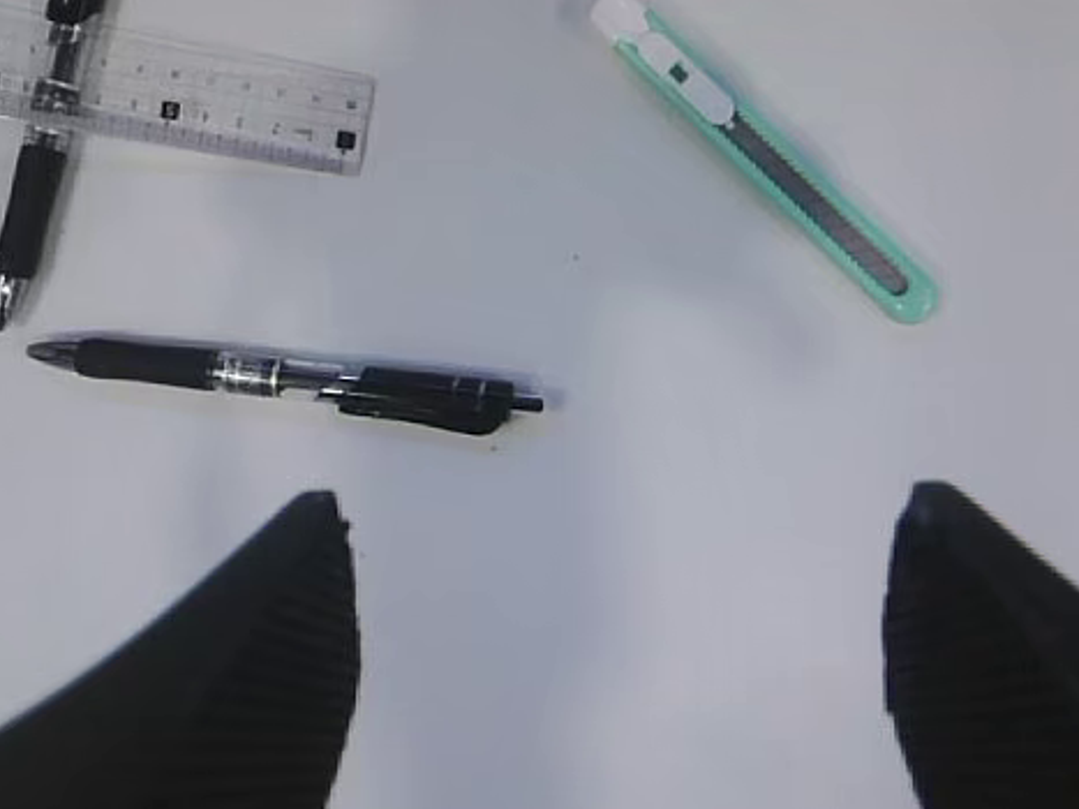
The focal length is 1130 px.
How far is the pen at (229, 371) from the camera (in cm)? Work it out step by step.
Actual size ≈ 14.8 cm
Endpoints: (29, 347), (542, 411)
Apparent size = √((542 − 29)² + (411 − 347)²) = 517 px
Distance = focal length × actual size ÷ apparent size = 1130 × 14.8 ÷ 517 = 32.3 cm
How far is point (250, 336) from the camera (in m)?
0.330
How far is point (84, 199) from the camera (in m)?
0.334
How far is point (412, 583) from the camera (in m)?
0.323
